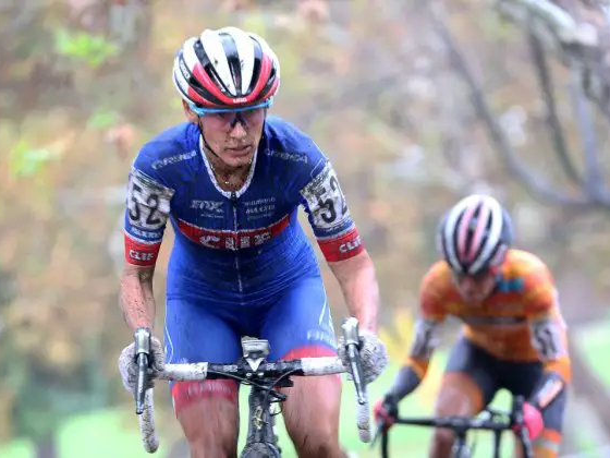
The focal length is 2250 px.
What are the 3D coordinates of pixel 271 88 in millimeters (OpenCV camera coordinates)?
(-133, -559, 8992)

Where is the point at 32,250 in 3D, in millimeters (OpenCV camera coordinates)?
(-5315, 414, 43816)

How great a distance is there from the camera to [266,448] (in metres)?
8.71

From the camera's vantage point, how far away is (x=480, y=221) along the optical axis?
566 inches

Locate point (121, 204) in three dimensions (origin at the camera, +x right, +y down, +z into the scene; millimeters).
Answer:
(-3279, -438, 40202)

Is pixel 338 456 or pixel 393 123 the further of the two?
pixel 393 123

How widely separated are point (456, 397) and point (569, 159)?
14.6m

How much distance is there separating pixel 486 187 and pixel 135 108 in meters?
10.2

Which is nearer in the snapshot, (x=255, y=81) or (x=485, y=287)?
(x=255, y=81)

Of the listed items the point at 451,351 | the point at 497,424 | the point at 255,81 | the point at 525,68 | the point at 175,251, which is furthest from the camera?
the point at 525,68

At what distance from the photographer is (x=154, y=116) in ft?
102

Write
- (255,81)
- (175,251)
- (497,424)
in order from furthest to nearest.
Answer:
(497,424), (175,251), (255,81)

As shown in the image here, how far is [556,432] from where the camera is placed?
46.4 ft

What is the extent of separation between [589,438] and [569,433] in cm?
409

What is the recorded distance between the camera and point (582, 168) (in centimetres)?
5150

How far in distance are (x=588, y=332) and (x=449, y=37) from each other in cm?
4582

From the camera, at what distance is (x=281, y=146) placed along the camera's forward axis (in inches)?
375

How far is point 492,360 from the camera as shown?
15.8 meters

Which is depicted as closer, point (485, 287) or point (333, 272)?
point (333, 272)

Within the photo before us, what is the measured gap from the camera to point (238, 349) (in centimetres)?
1012

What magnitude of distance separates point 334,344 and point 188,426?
2.57 feet

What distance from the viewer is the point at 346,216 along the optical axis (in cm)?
967

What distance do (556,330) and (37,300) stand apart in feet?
94.3
